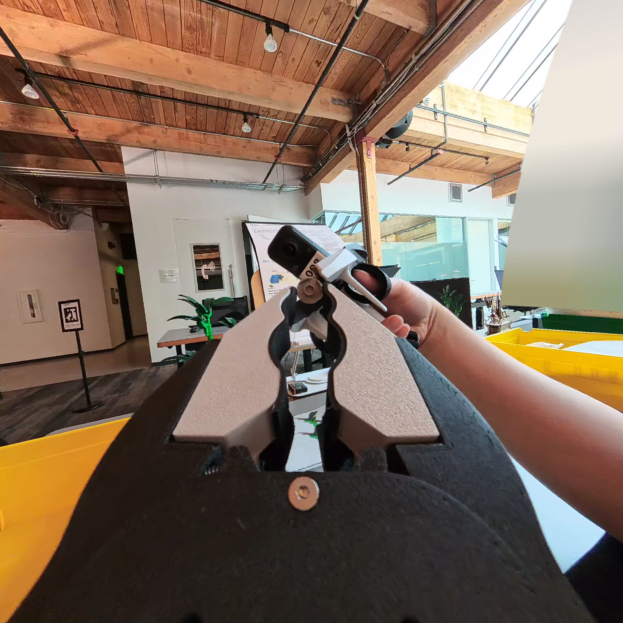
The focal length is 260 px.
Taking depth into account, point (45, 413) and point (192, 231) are 3.06 m apart.
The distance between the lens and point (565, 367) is 0.52 m.
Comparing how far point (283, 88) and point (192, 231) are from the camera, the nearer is point (283, 88).
